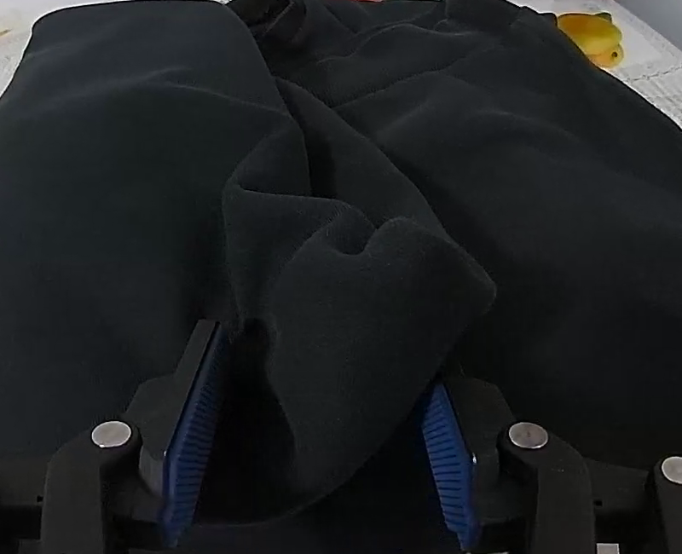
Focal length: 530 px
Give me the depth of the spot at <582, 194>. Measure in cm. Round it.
18 cm.

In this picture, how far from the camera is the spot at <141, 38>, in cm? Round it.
23 cm.

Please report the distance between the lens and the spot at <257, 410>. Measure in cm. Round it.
11 cm.

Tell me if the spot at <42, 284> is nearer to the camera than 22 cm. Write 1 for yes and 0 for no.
1

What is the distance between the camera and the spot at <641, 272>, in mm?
155 mm.

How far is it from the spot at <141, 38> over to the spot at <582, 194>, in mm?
219 mm.

